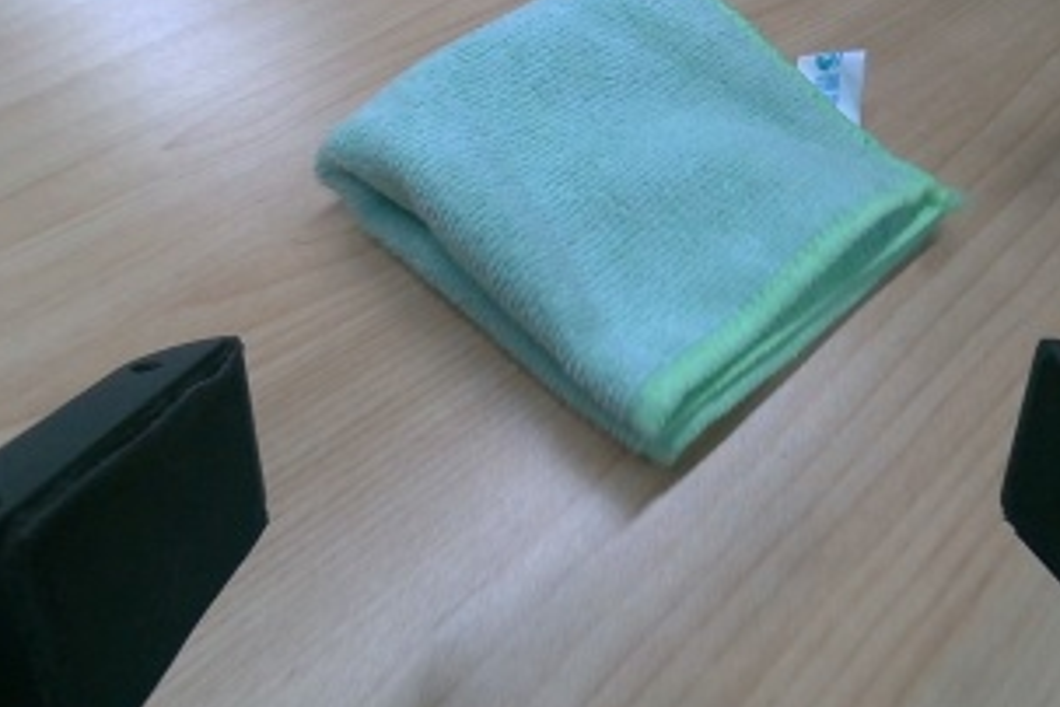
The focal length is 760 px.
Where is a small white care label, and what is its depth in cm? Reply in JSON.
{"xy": [834, 68], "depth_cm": 22.4}
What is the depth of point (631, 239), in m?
0.180
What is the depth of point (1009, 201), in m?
0.220
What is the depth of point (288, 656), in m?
0.149
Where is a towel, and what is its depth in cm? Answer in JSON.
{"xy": [606, 173], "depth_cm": 18.7}
